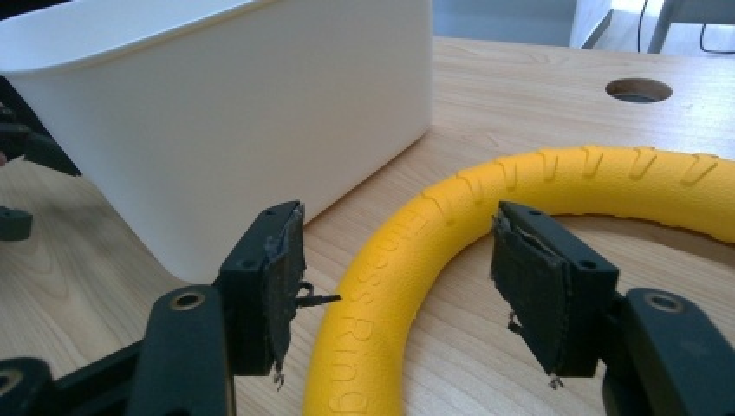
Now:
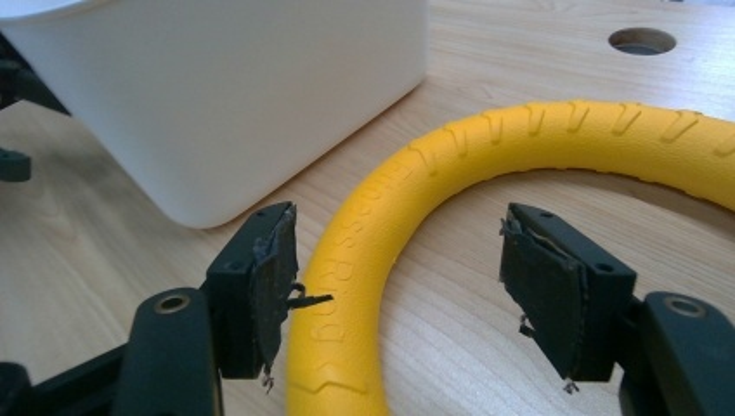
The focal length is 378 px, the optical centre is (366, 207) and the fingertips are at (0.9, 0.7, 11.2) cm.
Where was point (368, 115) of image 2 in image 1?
[376, 164]
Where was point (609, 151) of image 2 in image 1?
[627, 196]
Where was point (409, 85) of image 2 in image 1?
[416, 134]
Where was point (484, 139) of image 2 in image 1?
[499, 186]
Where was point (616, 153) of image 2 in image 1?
[634, 197]
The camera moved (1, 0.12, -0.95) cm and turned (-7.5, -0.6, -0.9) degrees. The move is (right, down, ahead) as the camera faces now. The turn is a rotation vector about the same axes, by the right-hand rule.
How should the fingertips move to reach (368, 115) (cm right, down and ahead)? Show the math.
Same point in image 1: (376, 164)
Lens distortion: small, but the parallax is too slight for a reliable depth
Depth by eye ≈ 29.9 cm
Right of the camera = (x − centre x) × depth ÷ focal length = (368 − 366) × 29.9 ÷ 378 = 0.2 cm
Down from the camera = (y − centre y) × depth ÷ focal length = (115 − 207) × 29.9 ÷ 378 = -7.3 cm
Offset = (right, down, depth) − fingertips = (0.2, -7.3, 29.9) − (0.9, 0.7, 11.2) = (-0.7, -8.0, 18.7) cm
If I closed now, would that point be between the fingertips? no
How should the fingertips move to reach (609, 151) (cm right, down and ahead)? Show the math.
Same point in image 1: (627, 196)
Lens distortion: small
With the camera's turn undone = (627, 196) rotated by (7.5, 0.6, 0.9) degrees = (637, 150)
Shift in x = 637 − 609 = 28 px
Pixels from centre = 637 − 366 = 271 px
Depth = (focal length × move right − pixels from centre × move ahead) ÷ shift = (378 × 1 − 271 × (-0.95)) ÷ 28 = (378 − (-257.45)) ÷ 28 = 635.45 ÷ 28 = 22.7 cm
Right of the camera = (x − centre x) × depth ÷ focal length = (609 − 366) × 22.7 ÷ 378 = 14.6 cm
Down from the camera = (y − centre y) × depth ÷ focal length = (151 − 207) × 22.7 ÷ 378 = -3.4 cm
Offset = (right, down, depth) − fingertips = (14.6, -3.4, 22.7) − (0.9, 0.7, 11.2) = (13.7, -4.1, 11.5) cm
If I closed now, would that point be between the fingertips? no
